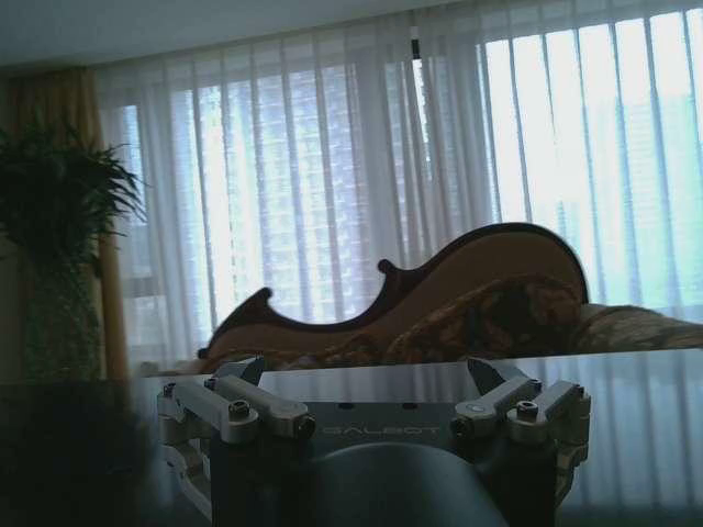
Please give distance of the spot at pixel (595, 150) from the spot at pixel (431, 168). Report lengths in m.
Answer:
0.85 metres
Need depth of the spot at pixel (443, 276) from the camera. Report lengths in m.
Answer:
1.73 metres
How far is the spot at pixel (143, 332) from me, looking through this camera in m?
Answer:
2.59 metres
